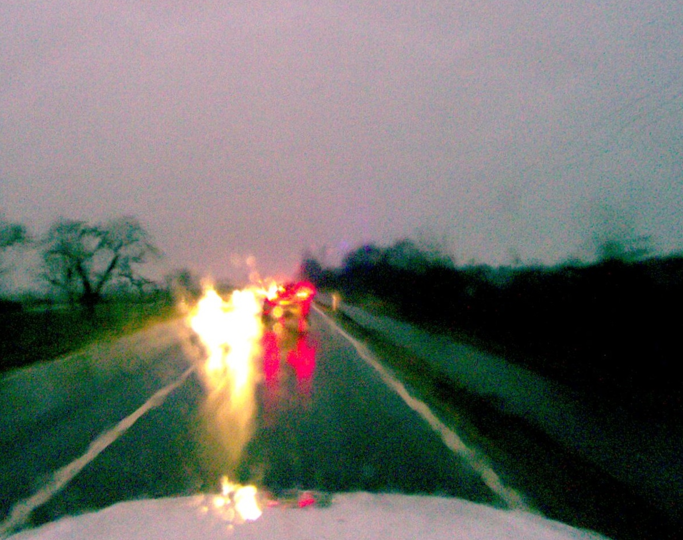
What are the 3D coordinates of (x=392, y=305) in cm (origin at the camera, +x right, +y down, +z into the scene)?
(306, 216, 3440)

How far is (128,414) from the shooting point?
20.5 ft

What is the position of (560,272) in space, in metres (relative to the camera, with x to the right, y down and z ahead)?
(4.93, 0.08, 13.20)

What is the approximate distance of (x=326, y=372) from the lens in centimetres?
959

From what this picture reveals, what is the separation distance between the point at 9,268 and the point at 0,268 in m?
0.62

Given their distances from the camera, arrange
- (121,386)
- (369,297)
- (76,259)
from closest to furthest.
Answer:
(121,386) < (76,259) < (369,297)

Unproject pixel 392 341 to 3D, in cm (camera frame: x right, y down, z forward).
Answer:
(131, 185, 1473)

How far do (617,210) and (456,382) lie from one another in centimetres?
609

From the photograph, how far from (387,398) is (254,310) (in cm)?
1184

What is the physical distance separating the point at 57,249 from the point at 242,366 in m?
34.7

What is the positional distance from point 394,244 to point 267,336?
37436 millimetres

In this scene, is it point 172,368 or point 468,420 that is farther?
point 172,368

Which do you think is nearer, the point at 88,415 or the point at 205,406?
the point at 88,415

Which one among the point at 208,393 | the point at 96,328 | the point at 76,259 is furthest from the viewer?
the point at 76,259

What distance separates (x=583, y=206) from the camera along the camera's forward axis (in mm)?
12880

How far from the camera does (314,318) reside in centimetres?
1889

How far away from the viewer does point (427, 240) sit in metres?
26.6

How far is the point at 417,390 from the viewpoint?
807 cm

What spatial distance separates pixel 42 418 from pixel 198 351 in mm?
5049

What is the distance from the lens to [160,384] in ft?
25.6

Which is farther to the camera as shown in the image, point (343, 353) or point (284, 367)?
point (284, 367)

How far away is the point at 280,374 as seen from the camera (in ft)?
61.2

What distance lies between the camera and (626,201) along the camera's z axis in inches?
508
